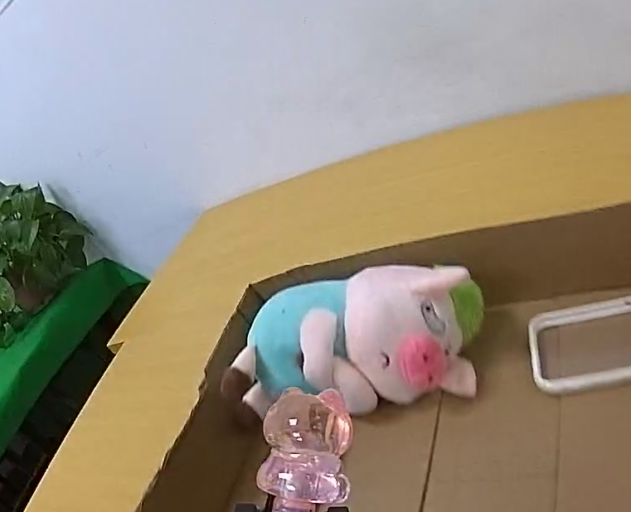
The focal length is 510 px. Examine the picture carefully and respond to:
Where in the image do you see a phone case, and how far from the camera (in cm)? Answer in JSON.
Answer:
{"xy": [628, 340], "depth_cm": 32.4}

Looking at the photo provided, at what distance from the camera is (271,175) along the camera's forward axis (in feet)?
3.243

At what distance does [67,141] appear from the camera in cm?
105.4

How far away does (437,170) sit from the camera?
71.8 centimetres

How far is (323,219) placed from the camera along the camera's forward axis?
754 mm

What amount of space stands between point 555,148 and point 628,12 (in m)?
0.287

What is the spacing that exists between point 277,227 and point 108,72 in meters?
0.493

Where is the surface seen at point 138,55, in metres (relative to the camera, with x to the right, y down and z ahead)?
(-0.324, -0.400, 0.887)

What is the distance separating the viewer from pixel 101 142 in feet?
3.401

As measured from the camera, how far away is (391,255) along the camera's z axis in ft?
1.388

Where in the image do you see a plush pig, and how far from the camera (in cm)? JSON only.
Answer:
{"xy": [370, 340], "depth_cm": 35.0}

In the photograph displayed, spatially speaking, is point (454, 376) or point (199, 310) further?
point (199, 310)

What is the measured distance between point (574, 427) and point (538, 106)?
0.612 meters

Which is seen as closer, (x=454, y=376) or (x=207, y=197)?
(x=454, y=376)

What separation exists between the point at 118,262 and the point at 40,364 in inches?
13.80

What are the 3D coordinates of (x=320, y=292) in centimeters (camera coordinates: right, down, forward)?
(0.4, 2.8, 38.9)

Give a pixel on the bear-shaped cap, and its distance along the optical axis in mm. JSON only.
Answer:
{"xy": [304, 448], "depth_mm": 112}

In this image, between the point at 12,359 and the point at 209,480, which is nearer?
the point at 209,480

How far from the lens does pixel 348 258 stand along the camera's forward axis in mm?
440

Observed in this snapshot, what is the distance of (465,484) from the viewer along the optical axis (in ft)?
0.992
